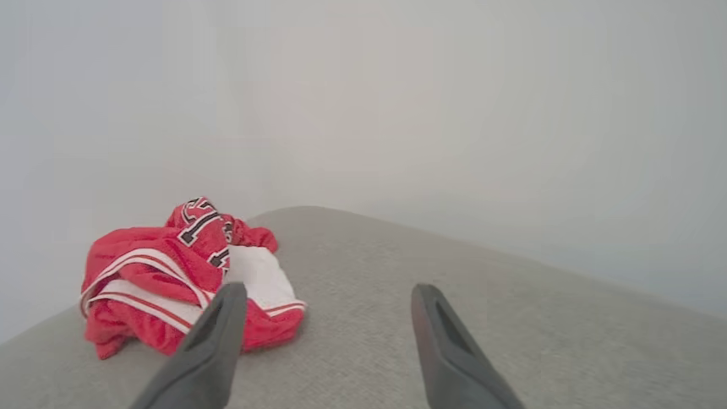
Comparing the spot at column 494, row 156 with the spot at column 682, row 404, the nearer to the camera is the spot at column 682, row 404.
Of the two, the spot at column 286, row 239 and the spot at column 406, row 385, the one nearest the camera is the spot at column 406, row 385.
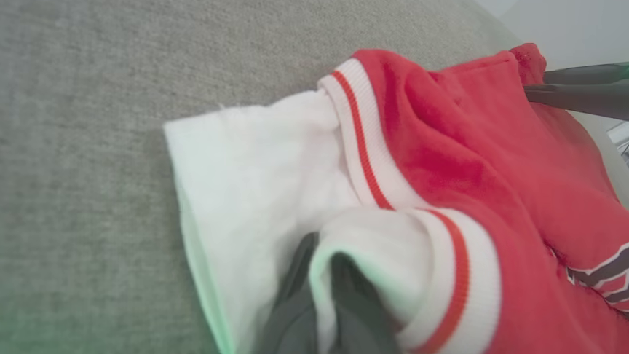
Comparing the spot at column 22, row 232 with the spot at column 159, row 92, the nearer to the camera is the spot at column 22, row 232.
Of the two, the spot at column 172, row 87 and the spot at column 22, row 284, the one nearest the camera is the spot at column 22, row 284.
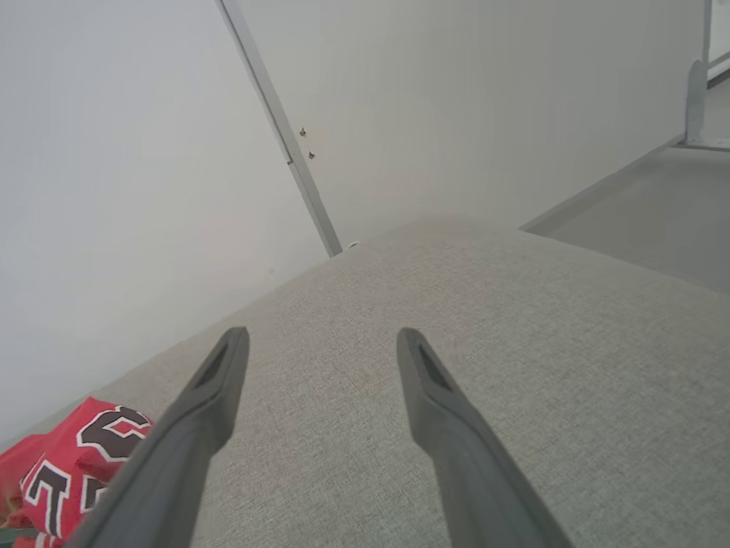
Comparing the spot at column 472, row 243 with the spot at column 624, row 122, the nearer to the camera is the spot at column 472, row 243.
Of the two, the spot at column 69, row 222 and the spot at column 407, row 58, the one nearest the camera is the spot at column 69, row 222.
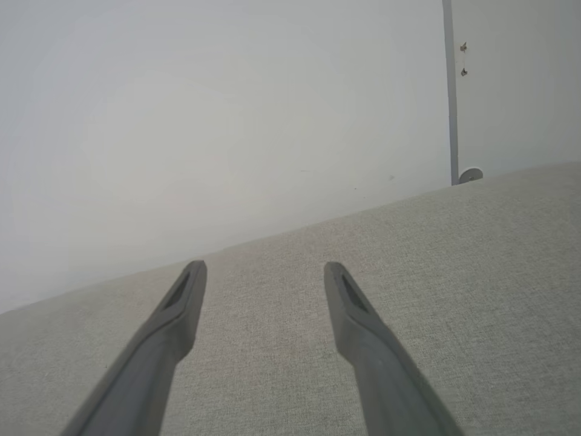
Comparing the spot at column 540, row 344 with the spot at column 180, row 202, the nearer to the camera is the spot at column 540, row 344.
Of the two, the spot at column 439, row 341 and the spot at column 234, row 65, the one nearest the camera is the spot at column 439, row 341.
